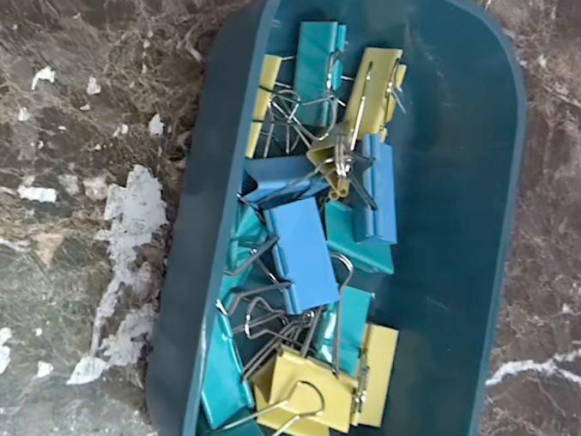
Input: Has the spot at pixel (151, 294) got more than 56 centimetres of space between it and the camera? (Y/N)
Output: N
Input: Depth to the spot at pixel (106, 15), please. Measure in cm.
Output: 25.9 centimetres
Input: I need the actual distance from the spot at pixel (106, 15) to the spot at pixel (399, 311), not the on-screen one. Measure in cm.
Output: 22.4 centimetres
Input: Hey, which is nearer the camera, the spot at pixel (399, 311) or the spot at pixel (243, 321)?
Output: the spot at pixel (243, 321)
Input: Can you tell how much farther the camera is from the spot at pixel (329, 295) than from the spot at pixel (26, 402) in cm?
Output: 6.4 centimetres
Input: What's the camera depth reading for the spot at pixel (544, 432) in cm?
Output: 48.7 centimetres
